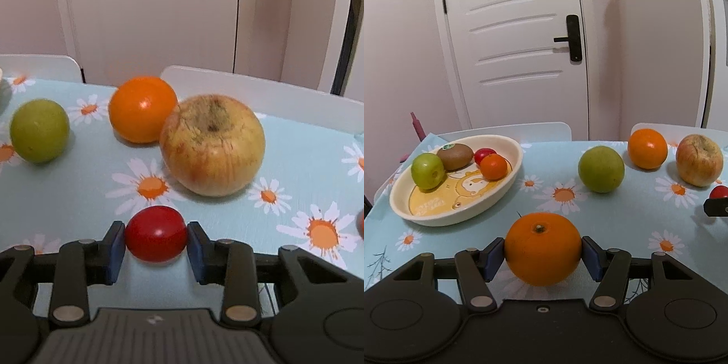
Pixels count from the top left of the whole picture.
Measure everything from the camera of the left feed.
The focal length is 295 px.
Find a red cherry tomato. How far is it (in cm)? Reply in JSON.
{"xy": [156, 234], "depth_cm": 12.8}
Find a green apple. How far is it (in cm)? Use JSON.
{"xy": [39, 131], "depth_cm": 22.3}
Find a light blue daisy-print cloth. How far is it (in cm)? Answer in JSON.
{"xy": [327, 169], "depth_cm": 22.5}
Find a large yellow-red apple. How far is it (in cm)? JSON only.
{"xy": [213, 145], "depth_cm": 17.5}
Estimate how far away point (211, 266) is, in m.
0.093
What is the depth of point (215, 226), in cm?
19.5
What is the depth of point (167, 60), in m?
1.249
